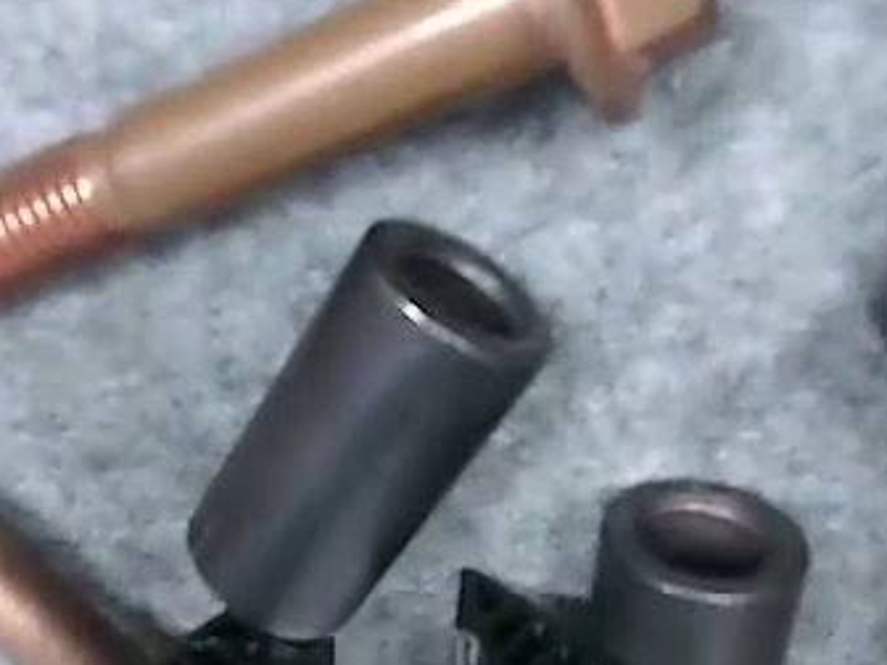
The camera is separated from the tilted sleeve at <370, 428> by 0.09 meters.
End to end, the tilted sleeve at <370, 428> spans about 0.04 meters.
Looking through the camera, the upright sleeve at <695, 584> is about 0.10 meters away.
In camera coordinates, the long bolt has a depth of 0.09 meters.
